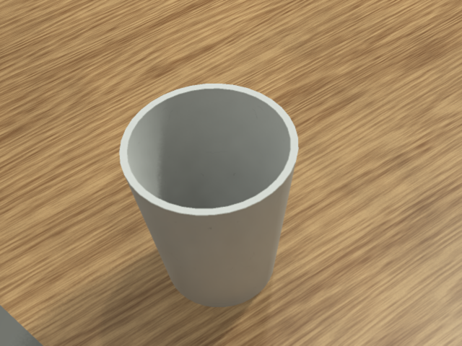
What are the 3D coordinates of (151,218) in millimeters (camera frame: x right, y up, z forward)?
(-31, -18, 337)

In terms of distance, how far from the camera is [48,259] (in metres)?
0.41

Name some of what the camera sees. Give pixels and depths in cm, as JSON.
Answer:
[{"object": "cup", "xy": [212, 170], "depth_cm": 39.1}]

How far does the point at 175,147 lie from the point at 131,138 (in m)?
0.03

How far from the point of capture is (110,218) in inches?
16.57

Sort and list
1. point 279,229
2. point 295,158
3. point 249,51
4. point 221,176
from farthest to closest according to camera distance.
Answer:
point 249,51, point 221,176, point 279,229, point 295,158

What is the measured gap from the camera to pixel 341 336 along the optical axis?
37.1 cm

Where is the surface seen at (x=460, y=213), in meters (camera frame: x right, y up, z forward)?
(0.111, -0.020, 0.411)

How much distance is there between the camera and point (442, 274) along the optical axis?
15.32 inches

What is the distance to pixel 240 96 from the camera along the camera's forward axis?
0.36m

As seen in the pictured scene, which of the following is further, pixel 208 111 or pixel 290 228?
pixel 290 228

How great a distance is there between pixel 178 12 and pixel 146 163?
0.19 m

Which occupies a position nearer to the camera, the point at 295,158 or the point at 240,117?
the point at 295,158

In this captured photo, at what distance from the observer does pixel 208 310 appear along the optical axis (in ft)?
1.26

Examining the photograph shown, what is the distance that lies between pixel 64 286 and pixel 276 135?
0.12 metres

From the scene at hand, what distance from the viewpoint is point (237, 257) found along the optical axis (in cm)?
34.8

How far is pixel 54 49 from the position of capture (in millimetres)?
507

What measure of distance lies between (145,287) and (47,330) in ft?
0.16
